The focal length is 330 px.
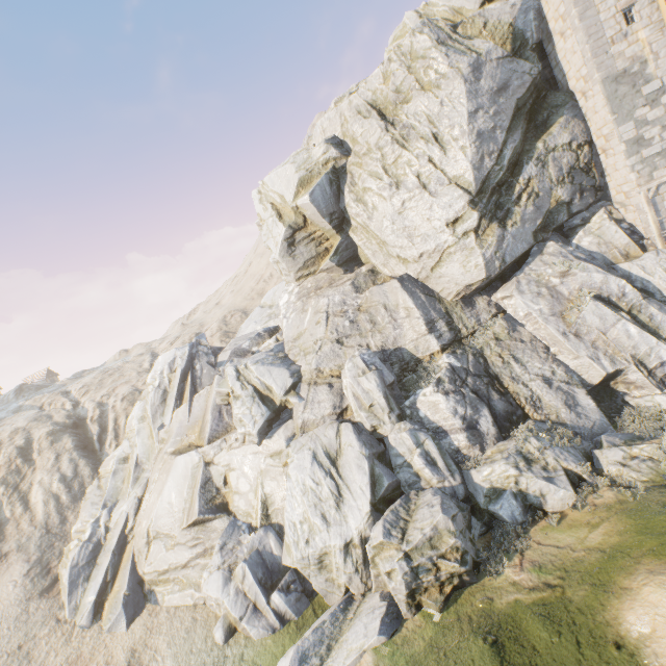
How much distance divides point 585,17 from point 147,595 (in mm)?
34416

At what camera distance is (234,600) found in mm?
13969

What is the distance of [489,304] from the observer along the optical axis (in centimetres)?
1817

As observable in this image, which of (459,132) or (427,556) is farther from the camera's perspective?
(459,132)

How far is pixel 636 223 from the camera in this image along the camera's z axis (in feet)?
56.0

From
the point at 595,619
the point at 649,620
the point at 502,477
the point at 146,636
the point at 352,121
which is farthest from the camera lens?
the point at 352,121

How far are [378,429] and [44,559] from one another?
71.8 feet

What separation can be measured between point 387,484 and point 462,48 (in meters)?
21.5

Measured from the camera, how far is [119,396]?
34.1m

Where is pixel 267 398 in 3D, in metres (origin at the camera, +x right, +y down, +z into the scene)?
(-3.80, 3.80, 19.45)

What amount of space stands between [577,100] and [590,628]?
2237cm

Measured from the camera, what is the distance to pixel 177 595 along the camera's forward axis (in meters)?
16.0

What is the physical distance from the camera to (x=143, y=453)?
76.2 ft

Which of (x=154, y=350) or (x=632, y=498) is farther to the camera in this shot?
(x=154, y=350)

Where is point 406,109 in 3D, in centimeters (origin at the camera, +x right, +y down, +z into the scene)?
(405, -1233, 1839)

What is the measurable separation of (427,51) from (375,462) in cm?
2085

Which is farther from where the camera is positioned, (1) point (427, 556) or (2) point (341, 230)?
(2) point (341, 230)

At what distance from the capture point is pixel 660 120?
50.6ft

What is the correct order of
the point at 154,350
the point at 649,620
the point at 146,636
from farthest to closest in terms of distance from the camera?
the point at 154,350
the point at 146,636
the point at 649,620

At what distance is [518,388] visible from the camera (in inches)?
619

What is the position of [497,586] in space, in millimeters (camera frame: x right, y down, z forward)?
(5116, 7859, 10328)

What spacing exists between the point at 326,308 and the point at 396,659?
1612 centimetres

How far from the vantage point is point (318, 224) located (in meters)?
22.5
